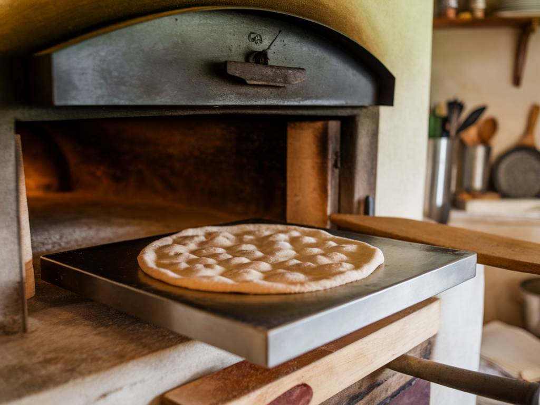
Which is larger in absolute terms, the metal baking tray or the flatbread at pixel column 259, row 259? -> the metal baking tray
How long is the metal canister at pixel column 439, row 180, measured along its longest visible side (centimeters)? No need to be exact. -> about 21 cm
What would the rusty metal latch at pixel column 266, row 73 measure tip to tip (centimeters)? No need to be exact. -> about 10 cm
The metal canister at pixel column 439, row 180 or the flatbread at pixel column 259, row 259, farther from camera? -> the metal canister
